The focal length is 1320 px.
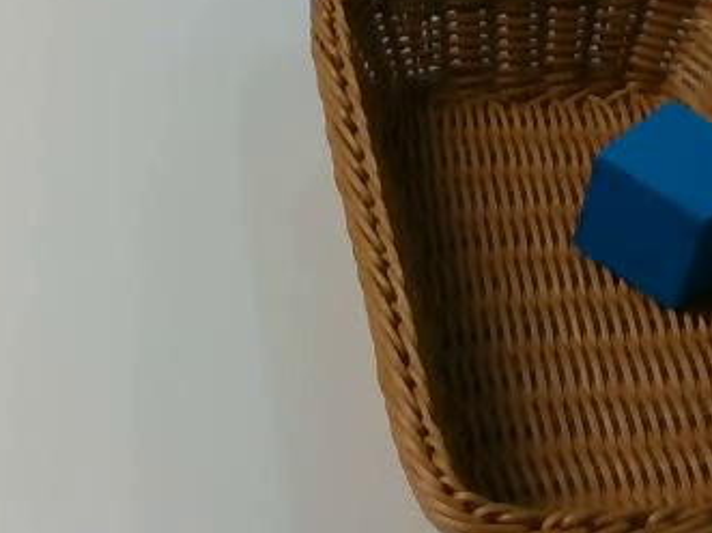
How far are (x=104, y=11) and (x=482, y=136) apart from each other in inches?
7.89

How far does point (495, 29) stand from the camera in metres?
0.596

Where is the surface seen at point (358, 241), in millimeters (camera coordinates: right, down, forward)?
(1, -9, 469)

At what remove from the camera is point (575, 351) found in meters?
0.507

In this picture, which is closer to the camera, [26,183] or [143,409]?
[143,409]

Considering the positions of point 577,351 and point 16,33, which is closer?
point 577,351

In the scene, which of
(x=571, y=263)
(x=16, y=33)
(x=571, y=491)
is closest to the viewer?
(x=571, y=491)

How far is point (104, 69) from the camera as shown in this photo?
62.1 cm

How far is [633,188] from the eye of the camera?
50.0 cm

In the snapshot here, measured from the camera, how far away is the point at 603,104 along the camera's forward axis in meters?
0.613

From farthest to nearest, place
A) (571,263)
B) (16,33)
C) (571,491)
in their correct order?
(16,33)
(571,263)
(571,491)

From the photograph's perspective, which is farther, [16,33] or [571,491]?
[16,33]

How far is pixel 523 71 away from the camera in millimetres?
607

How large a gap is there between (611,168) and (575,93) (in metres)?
0.119

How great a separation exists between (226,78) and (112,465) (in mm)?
223

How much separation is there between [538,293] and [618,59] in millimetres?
142

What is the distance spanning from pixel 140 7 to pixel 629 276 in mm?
283

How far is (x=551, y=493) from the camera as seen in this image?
461 mm

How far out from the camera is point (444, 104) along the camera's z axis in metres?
0.605

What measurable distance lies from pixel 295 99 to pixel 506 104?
9.7cm

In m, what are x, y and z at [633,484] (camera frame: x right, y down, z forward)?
(0.099, 0.078, 0.467)

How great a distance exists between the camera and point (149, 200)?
22.17 inches

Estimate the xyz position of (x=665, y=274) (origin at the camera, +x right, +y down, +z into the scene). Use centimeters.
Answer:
(12.0, 0.3, 51.1)
